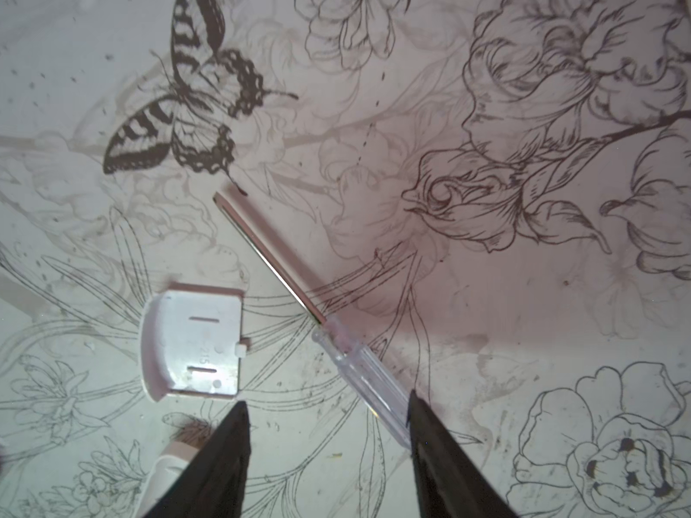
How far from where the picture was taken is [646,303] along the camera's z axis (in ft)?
0.461

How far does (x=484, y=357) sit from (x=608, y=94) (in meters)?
0.118

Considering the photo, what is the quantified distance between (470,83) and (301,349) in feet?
0.439

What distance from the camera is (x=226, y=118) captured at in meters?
0.125

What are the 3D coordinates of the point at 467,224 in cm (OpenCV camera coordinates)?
(5.4, -1.5, 13.4)

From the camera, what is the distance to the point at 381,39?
12.3 centimetres

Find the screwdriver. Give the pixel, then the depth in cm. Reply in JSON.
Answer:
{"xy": [353, 374], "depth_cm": 13.4}

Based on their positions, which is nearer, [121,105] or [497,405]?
[121,105]

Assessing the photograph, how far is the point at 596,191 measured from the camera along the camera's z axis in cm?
13.3

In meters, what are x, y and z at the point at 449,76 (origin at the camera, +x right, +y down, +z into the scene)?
(0.044, -0.073, 0.126)

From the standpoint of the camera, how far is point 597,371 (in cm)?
14.4

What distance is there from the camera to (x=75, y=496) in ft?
0.480

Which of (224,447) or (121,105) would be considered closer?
(224,447)

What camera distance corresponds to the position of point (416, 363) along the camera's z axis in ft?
0.464

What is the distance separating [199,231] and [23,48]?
0.107 meters

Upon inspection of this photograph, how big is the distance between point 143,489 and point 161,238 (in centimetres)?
12.2

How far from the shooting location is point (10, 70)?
0.120 m

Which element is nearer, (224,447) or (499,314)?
(224,447)
